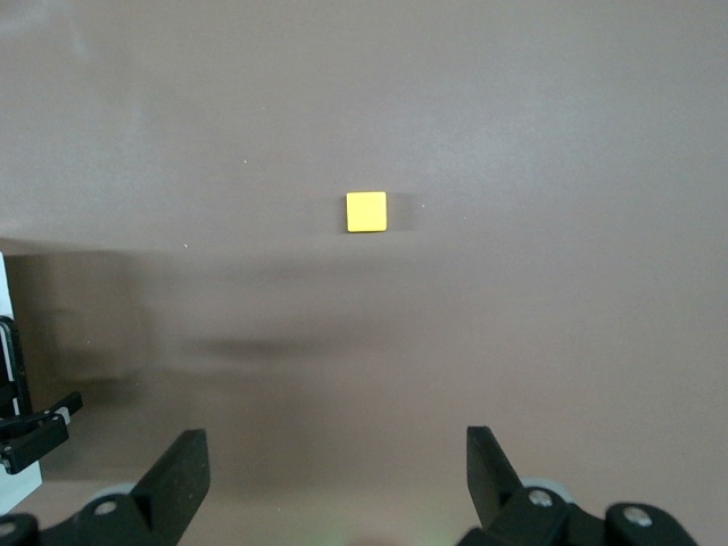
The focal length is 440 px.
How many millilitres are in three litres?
3000 millilitres

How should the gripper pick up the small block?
Center the jaws over it, close them gently on two opposite sides, and lift straight up.

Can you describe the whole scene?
A small yellow block sits alone on a plain grey-brown surface. Black gripper parts show along the bottom edge, and another black mechanical part with something pale beside it is at the left edge. Soft shadows fall across the left side of the surface.

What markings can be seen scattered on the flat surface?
A few tiny pale specks

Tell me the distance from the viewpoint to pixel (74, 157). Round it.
Pixel (74, 157) sits about 64cm away.

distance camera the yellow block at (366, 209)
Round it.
The depth is 59cm.

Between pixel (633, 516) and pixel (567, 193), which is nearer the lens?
It looks like pixel (633, 516) is nearer.

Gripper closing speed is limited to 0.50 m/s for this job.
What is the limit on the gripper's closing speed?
The gripper's closing speed is limited to 0.50 m/s.

